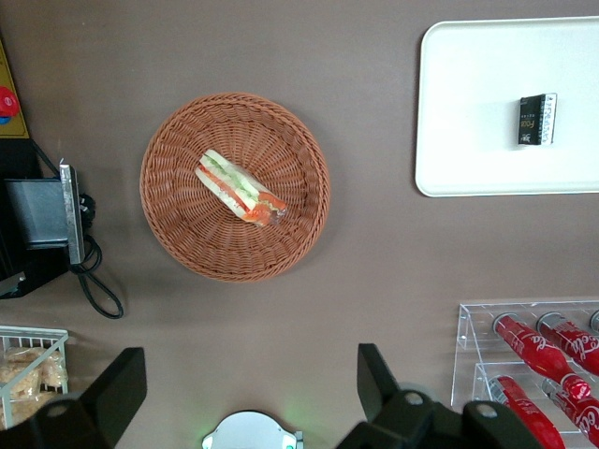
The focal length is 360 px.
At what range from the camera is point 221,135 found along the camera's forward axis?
0.580m

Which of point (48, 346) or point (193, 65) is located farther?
point (48, 346)

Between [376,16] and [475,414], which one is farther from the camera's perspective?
[376,16]

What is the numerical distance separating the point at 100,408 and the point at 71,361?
73.4 centimetres

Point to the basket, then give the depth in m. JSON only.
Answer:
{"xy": [178, 233], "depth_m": 0.600}

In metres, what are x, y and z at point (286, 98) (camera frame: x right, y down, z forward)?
(-0.024, -0.208, 0.578)

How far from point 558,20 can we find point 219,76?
20.51 inches

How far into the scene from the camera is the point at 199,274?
59.1 centimetres

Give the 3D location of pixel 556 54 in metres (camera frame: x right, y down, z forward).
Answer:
(0.391, -0.269, 0.556)

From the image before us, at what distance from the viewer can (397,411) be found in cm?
10.3

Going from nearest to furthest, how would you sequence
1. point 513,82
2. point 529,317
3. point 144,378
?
point 144,378, point 513,82, point 529,317

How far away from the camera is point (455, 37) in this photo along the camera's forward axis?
0.551 metres

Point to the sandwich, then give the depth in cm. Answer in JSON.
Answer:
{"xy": [239, 189], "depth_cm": 50.8}

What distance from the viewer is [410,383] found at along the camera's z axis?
0.703 metres

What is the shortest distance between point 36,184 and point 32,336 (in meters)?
0.308

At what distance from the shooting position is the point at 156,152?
21.84 inches

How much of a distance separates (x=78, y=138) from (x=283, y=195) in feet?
1.150

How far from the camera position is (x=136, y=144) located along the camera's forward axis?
59.7 cm

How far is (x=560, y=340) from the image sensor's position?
2.022 ft
